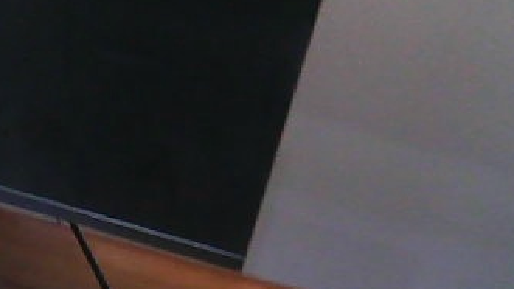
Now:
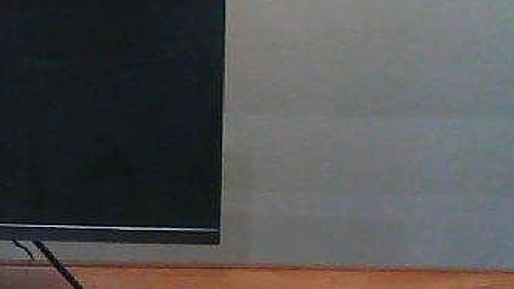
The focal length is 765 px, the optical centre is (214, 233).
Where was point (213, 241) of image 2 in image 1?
[236, 267]
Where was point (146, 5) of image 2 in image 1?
[235, 28]
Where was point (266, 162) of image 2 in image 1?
[303, 165]
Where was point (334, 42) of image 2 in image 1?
[402, 67]
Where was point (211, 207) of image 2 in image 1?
[243, 235]
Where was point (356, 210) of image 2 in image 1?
[377, 234]
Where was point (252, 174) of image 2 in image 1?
[286, 174]
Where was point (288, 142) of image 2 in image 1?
[330, 152]
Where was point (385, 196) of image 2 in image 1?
[409, 229]
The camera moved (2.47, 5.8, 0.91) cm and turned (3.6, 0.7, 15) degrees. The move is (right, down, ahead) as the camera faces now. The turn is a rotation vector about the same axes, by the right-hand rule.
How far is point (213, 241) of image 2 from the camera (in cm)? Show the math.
Same point in image 1: (236, 267)
Lens distortion: small
Corrected for the turn = (236, 267) rotated by (-3.6, -0.7, -15) degrees = (241, 309)
Parallax in y = 309 − 241 = 68 px
Pixels from centre = 309 − 233 = 76 px
Depth = (focal length × move down − pixels from centre × move ahead) / parallax = (765 × 5.8 − 76 × 0.91) / 68 = (4437 − 69.16) / 68 = 4367.84 / 68 = 64.2 cm
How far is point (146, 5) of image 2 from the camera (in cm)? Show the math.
Same point in image 1: (235, 28)
Lens distortion: small
Corrected for the turn = (235, 28) rotated by (-3.6, -0.7, -15) degrees = (179, 81)
Parallax in y = 81 − 5 = 76 px
Pixels from centre = 81 − 233 = -152 px
Depth = (focal length × move down − pixels from centre × move ahead) / parallax = (765 × 5.8 − (-152) × 0.91) / 76 = (4437 − (-138.32)) / 76 = 4575.32 / 76 = 60.2 cm
